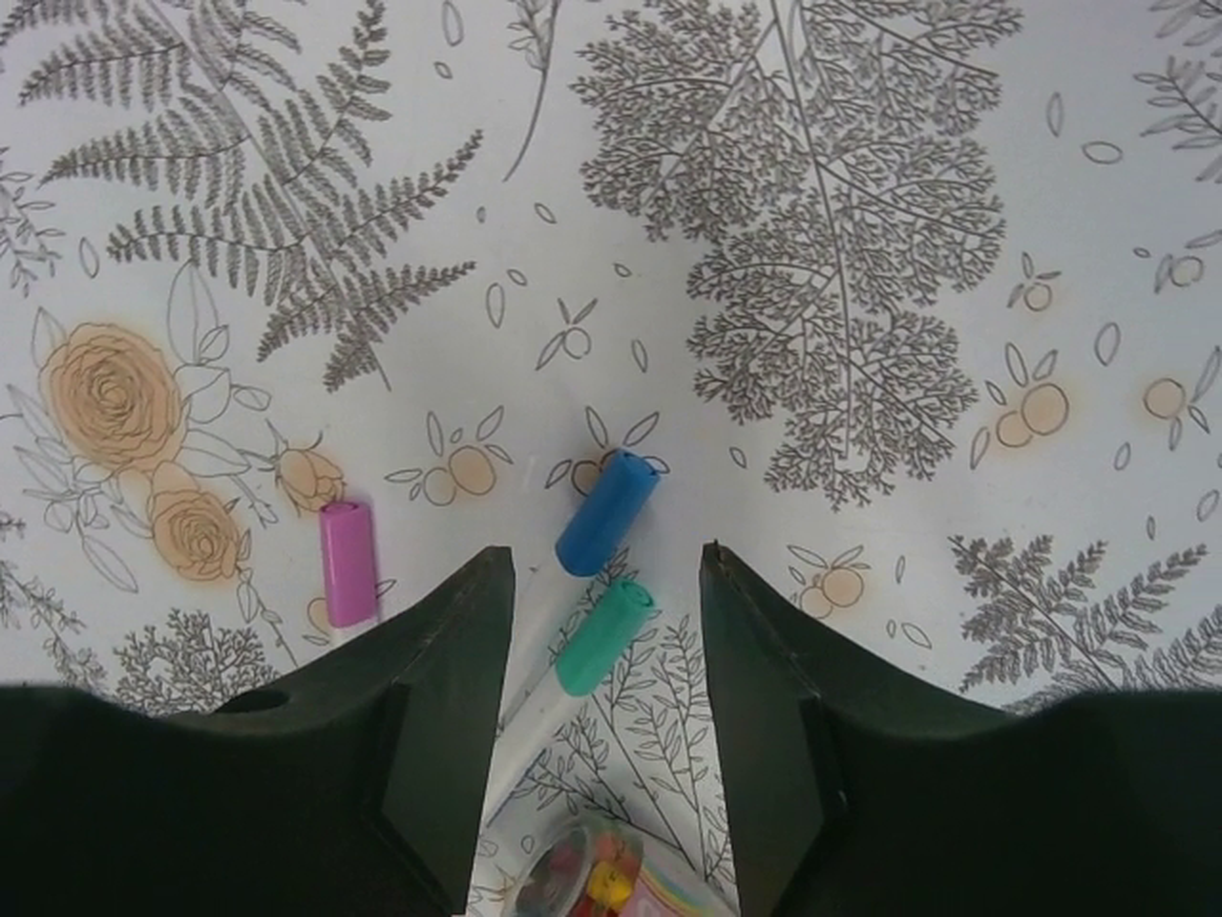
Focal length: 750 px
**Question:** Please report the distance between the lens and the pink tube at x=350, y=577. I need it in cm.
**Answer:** Approximately 19.0cm.

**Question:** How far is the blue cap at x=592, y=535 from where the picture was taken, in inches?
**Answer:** I'd estimate 6.9in.

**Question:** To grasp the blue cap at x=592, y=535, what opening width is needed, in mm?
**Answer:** Maybe 12mm.

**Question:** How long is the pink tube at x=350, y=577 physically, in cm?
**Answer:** I make the pink tube at x=350, y=577 about 3.2cm.

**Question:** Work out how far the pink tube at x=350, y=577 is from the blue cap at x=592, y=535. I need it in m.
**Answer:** They're about 0.065m apart.

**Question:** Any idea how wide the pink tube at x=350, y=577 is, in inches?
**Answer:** Probably around 0.5in.

